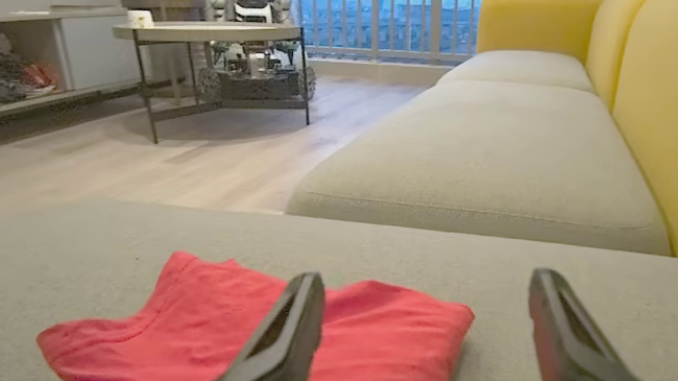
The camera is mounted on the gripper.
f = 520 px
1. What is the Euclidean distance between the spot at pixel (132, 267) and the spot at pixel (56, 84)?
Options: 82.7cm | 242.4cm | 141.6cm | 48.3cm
242.4cm
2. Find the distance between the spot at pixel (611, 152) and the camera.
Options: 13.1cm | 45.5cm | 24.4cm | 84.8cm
84.8cm
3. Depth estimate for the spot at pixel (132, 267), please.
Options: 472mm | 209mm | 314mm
472mm
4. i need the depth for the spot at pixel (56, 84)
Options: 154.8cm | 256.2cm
256.2cm
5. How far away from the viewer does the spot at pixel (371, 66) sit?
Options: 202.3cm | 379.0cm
379.0cm
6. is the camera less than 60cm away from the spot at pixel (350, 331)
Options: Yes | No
Yes
